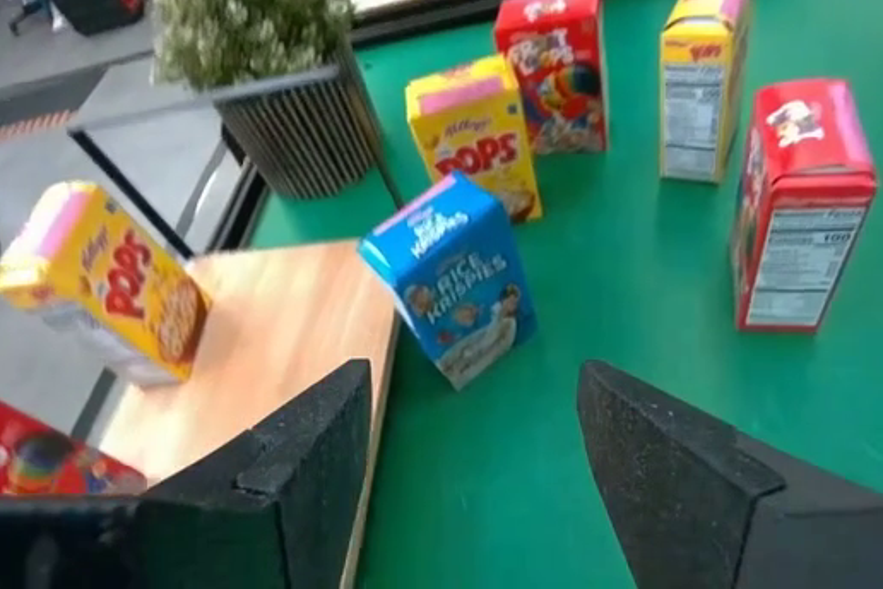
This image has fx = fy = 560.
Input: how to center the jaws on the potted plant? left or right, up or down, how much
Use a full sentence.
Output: In the wrist camera view, aligning the jaws with the potted plant takes a move of 0.140m left and 0.089m up.
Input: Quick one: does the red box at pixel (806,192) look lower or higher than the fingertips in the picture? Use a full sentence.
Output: The red box at pixel (806,192) is higher in the picture.
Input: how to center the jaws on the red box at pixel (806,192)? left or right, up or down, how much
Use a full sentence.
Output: In the wrist camera view, aligning the jaws with the red box at pixel (806,192) takes a move of 0.159m right and 0.011m up.
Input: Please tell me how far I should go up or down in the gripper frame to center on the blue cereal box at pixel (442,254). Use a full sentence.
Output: The up/down offset of the blue cereal box at pixel (442,254) from the tool axis, in the gripper's own frame, is 0.026m down.
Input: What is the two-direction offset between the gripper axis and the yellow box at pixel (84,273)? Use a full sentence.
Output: The in-plane displacement from the gripper axis to the yellow box at pixel (84,273) amounts to 0.205m left and 0.044m down.
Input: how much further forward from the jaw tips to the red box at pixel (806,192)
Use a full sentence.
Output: Depth-wise, along the approach, the red box at pixel (806,192) lies in front of the fingers by 0.148m.
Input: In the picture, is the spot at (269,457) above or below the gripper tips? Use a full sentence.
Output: The spot at (269,457) appears below the gripper tips in the picture.
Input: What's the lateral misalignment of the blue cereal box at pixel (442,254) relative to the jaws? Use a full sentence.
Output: The lateral offset of the blue cereal box at pixel (442,254) from the gripper fingertips is 0.002m left.
